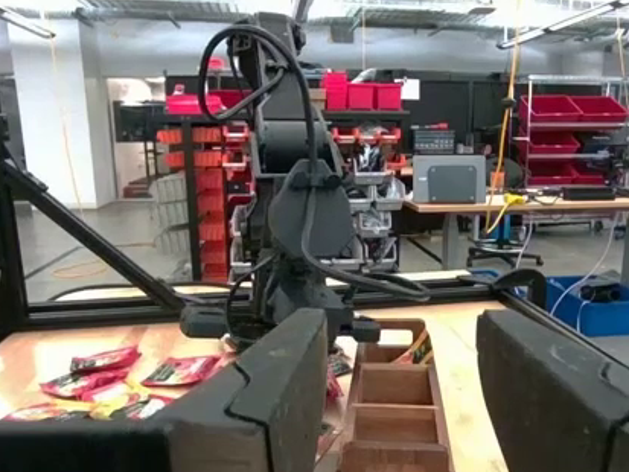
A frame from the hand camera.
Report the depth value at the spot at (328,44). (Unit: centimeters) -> It's 494.3 cm away.
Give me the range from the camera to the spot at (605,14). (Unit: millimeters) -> It's roughly 4564 mm from the lens.
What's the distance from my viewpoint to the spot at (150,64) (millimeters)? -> Approximately 5110 mm.
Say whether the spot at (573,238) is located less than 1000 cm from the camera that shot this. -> yes
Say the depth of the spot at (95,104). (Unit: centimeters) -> Around 502.7 cm.
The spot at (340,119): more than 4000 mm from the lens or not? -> no
